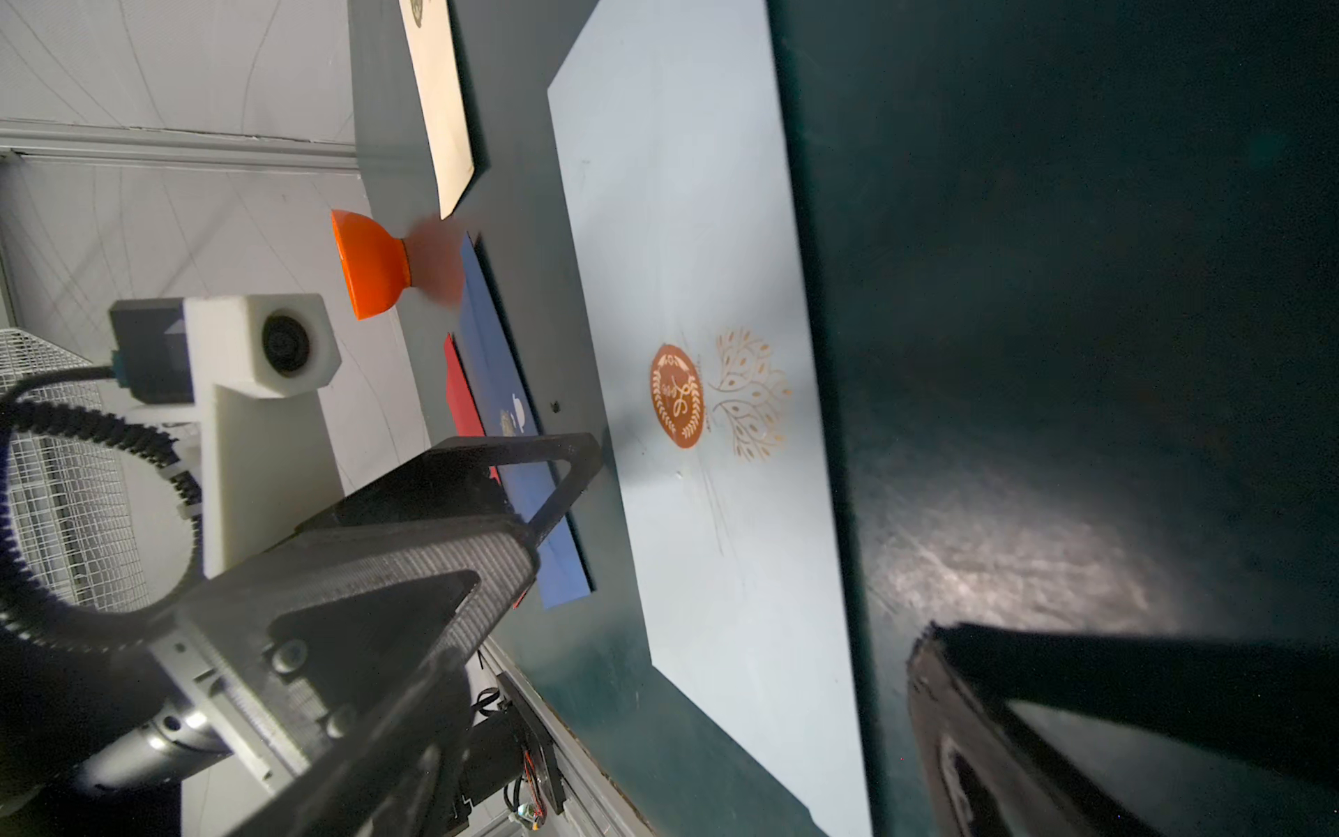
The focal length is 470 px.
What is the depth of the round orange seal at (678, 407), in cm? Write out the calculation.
Actual size: about 3.1 cm
Endpoints: (669, 345), (684, 447)
Size in the image = sqrt((684 - 669)^2 + (447 - 345)^2) = 103 px
Depth = focal length * actual size / size in the image = 470 * 3.1 / 103 = 14.1 cm
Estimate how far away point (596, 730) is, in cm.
28.9
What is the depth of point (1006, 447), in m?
0.08
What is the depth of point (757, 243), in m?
0.11
